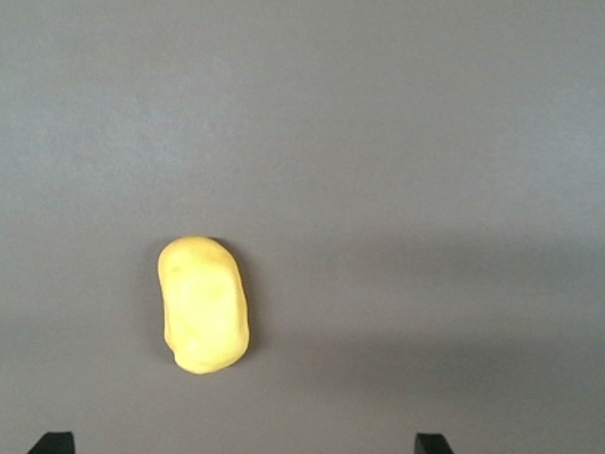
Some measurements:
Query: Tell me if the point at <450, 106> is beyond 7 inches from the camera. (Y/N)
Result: Y
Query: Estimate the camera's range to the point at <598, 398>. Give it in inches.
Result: Looks like 16.3 inches.
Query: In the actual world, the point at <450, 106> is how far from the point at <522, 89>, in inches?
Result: Around 2.0 inches, point to point.
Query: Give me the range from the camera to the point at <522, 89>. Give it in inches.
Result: 15.8 inches.
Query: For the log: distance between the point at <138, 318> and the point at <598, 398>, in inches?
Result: Close to 13.3 inches.
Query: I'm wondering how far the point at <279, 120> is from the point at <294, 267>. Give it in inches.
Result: Roughly 4.1 inches.
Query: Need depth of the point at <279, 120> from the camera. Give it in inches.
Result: The camera is 15.8 inches from the point at <279, 120>.
